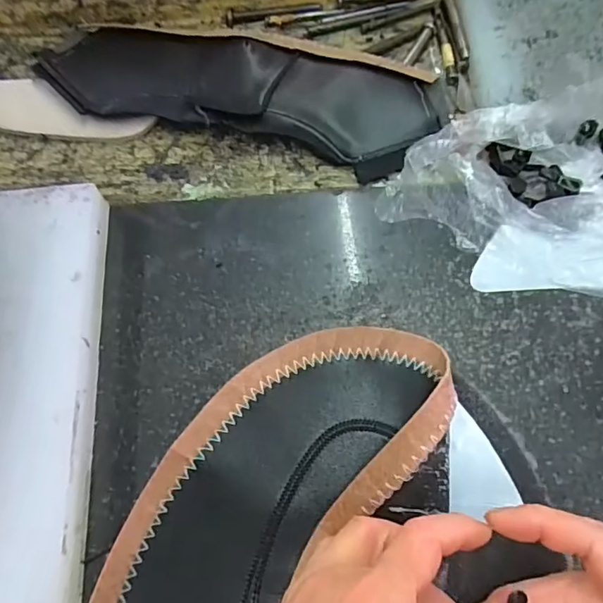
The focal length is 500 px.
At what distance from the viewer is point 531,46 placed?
0.38 m

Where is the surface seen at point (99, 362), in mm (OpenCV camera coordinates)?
(-118, 36, 293)

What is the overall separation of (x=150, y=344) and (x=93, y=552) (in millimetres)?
111

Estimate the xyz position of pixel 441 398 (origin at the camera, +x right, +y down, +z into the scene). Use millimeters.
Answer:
(65, 45, 232)

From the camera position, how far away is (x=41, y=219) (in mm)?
302

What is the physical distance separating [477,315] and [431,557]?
0.15 meters

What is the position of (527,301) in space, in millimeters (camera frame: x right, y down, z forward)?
(135, 0, 299)

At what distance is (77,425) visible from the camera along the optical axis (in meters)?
0.26

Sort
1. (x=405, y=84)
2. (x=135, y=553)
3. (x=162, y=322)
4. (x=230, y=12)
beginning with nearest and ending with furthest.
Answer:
1. (x=135, y=553)
2. (x=162, y=322)
3. (x=405, y=84)
4. (x=230, y=12)

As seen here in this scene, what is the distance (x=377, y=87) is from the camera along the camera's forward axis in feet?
1.25

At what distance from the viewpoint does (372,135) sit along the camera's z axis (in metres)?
0.38

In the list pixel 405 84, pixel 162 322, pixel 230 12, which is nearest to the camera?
pixel 162 322

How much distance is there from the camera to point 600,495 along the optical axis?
254 mm

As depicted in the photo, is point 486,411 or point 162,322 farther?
point 162,322

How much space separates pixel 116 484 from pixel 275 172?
0.784 feet

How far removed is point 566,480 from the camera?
257mm

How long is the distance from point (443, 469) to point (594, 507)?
0.286 ft

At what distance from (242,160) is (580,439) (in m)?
0.29

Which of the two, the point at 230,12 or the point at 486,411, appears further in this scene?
the point at 230,12

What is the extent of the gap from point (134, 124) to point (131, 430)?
248 millimetres

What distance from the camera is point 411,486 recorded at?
0.23m

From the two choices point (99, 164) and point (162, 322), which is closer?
point (162, 322)

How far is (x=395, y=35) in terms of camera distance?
0.43 meters
